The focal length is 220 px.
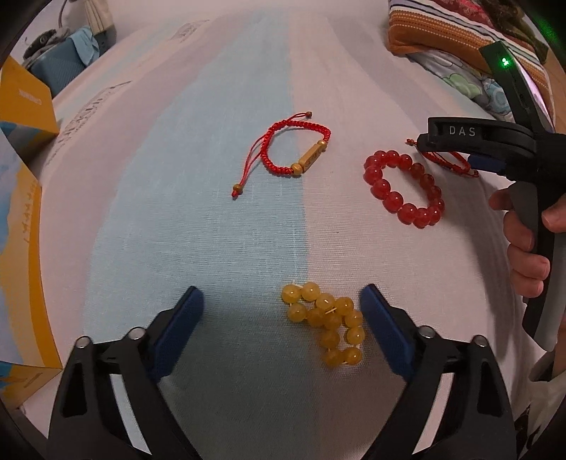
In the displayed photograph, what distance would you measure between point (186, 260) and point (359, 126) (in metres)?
0.194

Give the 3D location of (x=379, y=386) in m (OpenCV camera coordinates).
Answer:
(0.055, 0.086, 0.090)

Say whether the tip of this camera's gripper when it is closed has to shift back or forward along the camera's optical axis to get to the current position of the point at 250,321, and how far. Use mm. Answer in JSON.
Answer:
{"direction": "back", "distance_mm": 26}

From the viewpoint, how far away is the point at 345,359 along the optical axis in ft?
0.311

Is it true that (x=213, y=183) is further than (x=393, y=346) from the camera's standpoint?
Yes

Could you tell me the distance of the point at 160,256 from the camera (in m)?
0.117

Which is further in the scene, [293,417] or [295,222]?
[295,222]

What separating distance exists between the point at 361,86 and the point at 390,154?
179mm

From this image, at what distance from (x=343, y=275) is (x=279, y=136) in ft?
0.393

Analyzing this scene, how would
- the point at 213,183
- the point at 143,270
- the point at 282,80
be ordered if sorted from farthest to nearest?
the point at 282,80, the point at 213,183, the point at 143,270

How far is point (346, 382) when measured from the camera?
0.302 feet

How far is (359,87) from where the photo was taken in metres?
0.253

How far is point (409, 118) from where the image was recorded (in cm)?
21.8

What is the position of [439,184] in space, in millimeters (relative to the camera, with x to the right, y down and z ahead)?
(146, -45, 159)

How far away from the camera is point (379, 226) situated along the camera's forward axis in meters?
0.134

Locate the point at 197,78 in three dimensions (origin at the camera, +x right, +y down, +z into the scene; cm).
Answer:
(-12.7, -23.4, 25.0)

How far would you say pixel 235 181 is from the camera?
143mm

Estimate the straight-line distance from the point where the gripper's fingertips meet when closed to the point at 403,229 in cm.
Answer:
9.3

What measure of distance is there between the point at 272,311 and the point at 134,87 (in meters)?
0.426

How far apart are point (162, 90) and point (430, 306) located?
395 mm

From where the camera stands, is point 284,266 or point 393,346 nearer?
point 393,346

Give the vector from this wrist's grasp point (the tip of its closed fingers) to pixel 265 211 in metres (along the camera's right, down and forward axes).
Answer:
(-0.010, -0.048, 0.003)

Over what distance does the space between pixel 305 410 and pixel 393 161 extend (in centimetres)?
19.2

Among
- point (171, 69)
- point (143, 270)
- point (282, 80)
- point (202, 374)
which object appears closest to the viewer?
point (202, 374)

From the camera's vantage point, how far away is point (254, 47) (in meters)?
0.344

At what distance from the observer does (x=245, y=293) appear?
0.111 metres

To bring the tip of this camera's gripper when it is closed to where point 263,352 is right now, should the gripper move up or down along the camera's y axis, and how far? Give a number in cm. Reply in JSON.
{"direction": "down", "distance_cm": 2.6}
